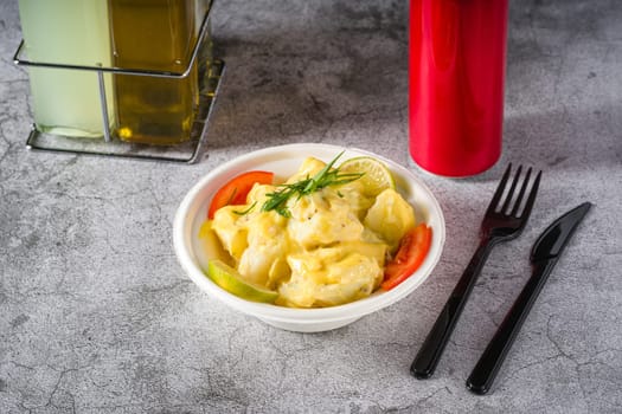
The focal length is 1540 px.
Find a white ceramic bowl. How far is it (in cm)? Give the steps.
Pixel: (284, 169)
Opposite edges: (173, 228), (441, 245)
Size in the image = √((441 - 173)² + (245 - 228)²) = 269 px
Actual size ≈ 16.1 cm
Depth = focal length × actual size / size in the image = 1540 × 16.1 / 269 = 92.2 cm
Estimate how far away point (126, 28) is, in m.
0.988
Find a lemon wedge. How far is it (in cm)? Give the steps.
Pixel: (238, 283)
Opposite edges: (207, 266), (273, 302)
Size in the image = √((273 - 207)² + (302 - 266)²) = 75 px
Actual size ≈ 4.2 cm
Depth = focal length × actual size / size in the image = 1540 × 4.2 / 75 = 86.2 cm
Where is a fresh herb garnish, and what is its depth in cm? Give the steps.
Pixel: (307, 187)
Opposite edges: (262, 207), (363, 173)
Size in the image = √((363 - 262)² + (207 - 173)²) = 107 px
Actual size ≈ 6.2 cm
Depth = focal length × actual size / size in the image = 1540 × 6.2 / 107 = 89.2 cm
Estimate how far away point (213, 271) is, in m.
0.882
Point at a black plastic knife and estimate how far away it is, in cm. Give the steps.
Pixel: (526, 297)
Opposite edges: (474, 392), (585, 202)
Size in the image = √((585 - 474)² + (392 - 202)²) = 220 px
Actual size ≈ 13.1 cm
Depth = focal length × actual size / size in the image = 1540 × 13.1 / 220 = 91.7 cm
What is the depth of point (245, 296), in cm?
87.4
